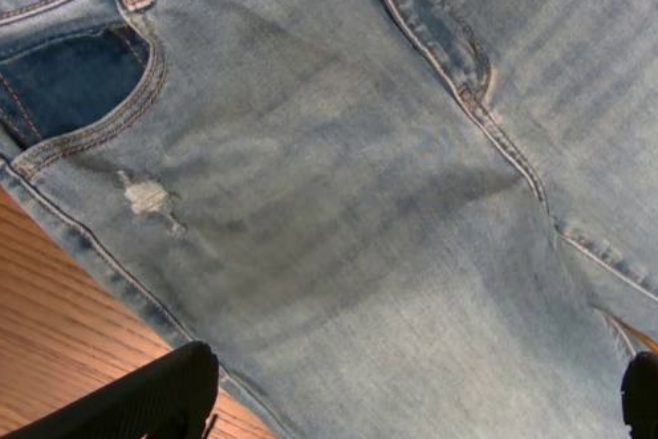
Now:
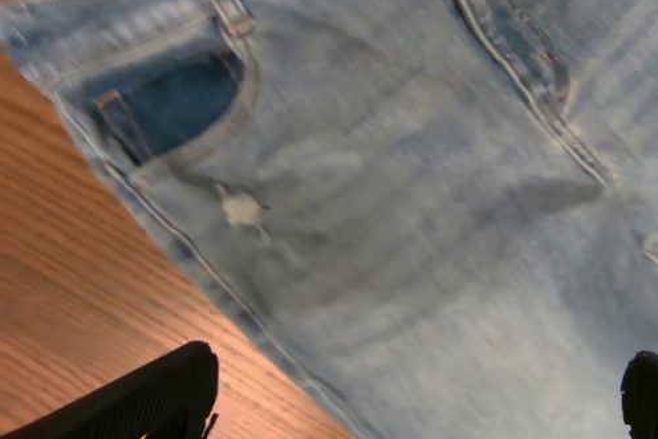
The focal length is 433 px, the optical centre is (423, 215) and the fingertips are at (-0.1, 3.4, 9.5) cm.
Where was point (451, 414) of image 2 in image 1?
[375, 405]
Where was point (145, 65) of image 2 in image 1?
[25, 36]
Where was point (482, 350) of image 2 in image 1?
[406, 340]
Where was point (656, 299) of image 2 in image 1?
[572, 282]
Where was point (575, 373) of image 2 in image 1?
[499, 360]
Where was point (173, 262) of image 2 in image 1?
[69, 255]
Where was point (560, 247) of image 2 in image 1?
[482, 233]
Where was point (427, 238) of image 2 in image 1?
[349, 225]
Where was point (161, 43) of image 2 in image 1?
[44, 12]
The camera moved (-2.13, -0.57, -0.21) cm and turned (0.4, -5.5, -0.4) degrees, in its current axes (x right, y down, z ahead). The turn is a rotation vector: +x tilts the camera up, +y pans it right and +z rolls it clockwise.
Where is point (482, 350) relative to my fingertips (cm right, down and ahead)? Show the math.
Match in image 1: (406, 340)
Lens distortion: small
Without the rotation = (406, 340) rotated by (-0.4, 5.5, 0.4) degrees = (447, 343)
Shift in x = 447 - 482 = -35 px
Pixels from centre = 447 - 423 = 24 px
Depth = (focal length * move right - pixels from centre * move ahead) / shift = (433 * (-2.13) - 24 * (-0.21)) / (-35) = (-922.29 - (-5.04)) / (-35) = -917.25 / (-35) = 26.2 cm
Right of the camera = (x - centre x) * depth / focal length = (482 - 423) * 26.2 / 433 = 3.6 cm
Down from the camera = (y - centre y) * depth / focal length = (350 - 215) * 26.2 / 433 = 8.2 cm
From the fingertips = (right, down, depth) - fingertips = (3.6, 8.2, 26.2) - (-0.1, 3.4, 9.5) = (3.7, 4.8, 16.7) cm
Between the fingers? no
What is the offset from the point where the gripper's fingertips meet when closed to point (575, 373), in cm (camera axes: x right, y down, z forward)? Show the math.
Match in image 1: (499, 360)
Lens distortion: small
Without the rotation = (499, 360) rotated by (-0.4, 5.5, 0.4) degrees = (542, 367)
Shift in x = 542 - 575 = -33 px
Pixels from centre = 542 - 423 = 119 px
Depth = (focal length * move right - pixels from centre * move ahead) / shift = (433 * (-2.13) - 119 * (-0.21)) / (-33) = (-922.29 - (-24.99)) / (-33) = -897.3 / (-33) = 27.2 cm
Right of the camera = (x - centre x) * depth / focal length = (575 - 423) * 27.2 / 433 = 9.5 cm
Down from the camera = (y - centre y) * depth / focal length = (373 - 215) * 27.2 / 433 = 9.9 cm
From the fingertips = (right, down, depth) - fingertips = (9.5, 9.9, 27.2) - (-0.1, 3.4, 9.5) = (9.6, 6.5, 17.7) cm
Between the fingers? no
